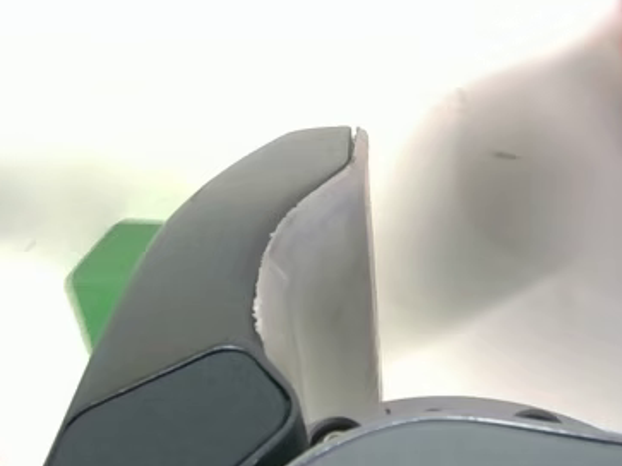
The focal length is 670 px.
How far is point (520, 276) to point (600, 298)? (Unit: mm)
Answer:
The vector from point (520, 276) to point (600, 298) has a length of 31mm.
Report the depth value at point (520, 276). (Unit: mm)
Answer:
The camera is separated from point (520, 276) by 246mm.
how far away is point (324, 107) from the camera in this shot
(Unit: mm)
Answer:
The estimated depth of point (324, 107) from the camera is 227mm.
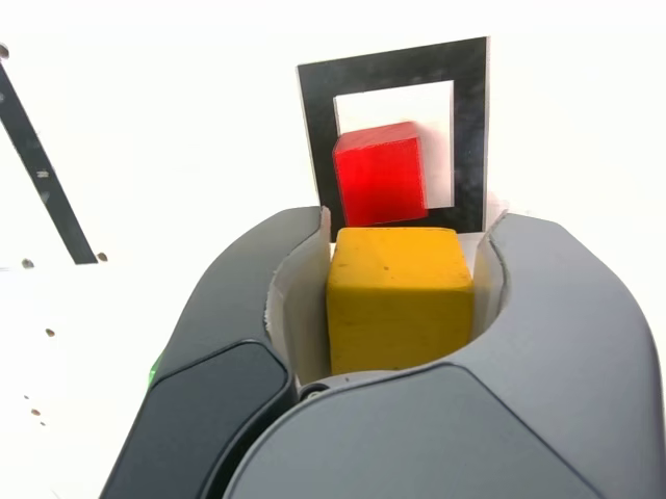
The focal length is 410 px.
How far is point (124, 235) to point (574, 169)? (Unit: mm)
Answer:
The vector from point (124, 235) to point (574, 169) has a length of 285mm.
Report the depth value at point (80, 83). (Unit: mm)
Answer:
The camera is separated from point (80, 83) by 233mm.
how far away is point (574, 169) from the camera in this shot
(Unit: mm)
Answer:
The estimated depth of point (574, 169) from the camera is 222mm.
